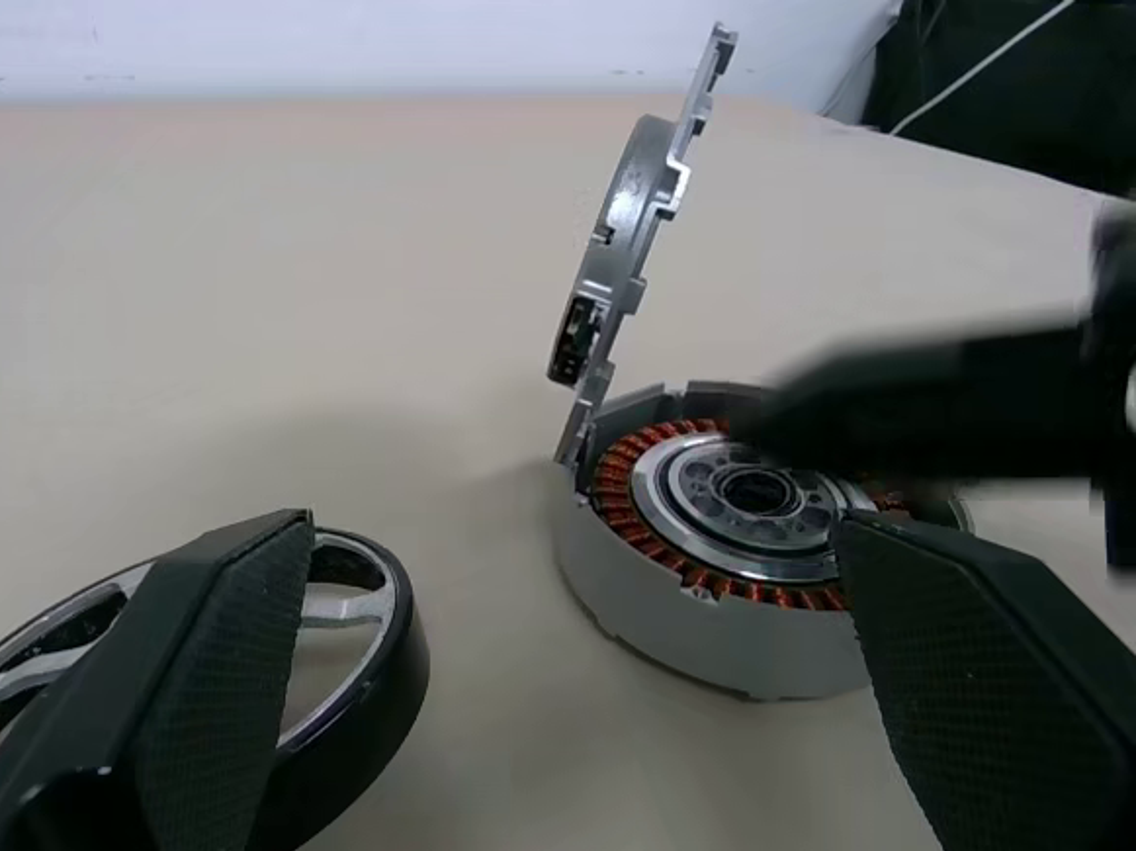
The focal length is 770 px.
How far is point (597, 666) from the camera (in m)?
0.160
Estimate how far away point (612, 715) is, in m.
0.149
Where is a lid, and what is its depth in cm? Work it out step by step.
Location: (652, 175)
Endpoints: (595, 227), (650, 248)
Size in pixels = sqrt((650 - 595)^2 + (248 - 227)^2) = 59 px
Actual size ≈ 1.1 cm
Distance from the camera = focal length * actual size / size in pixels = 770 * 1.1 / 59 = 14.4 cm
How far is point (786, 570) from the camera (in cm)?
15.5
